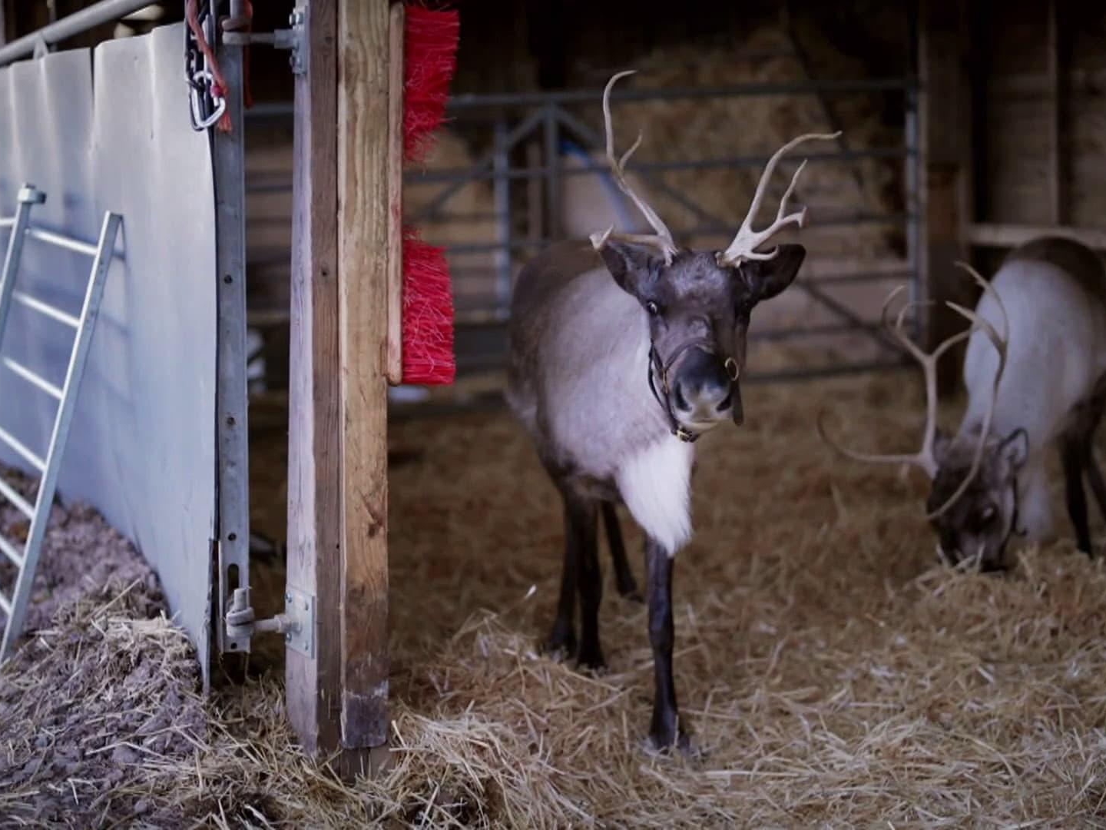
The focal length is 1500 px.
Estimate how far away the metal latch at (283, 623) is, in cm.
378.3
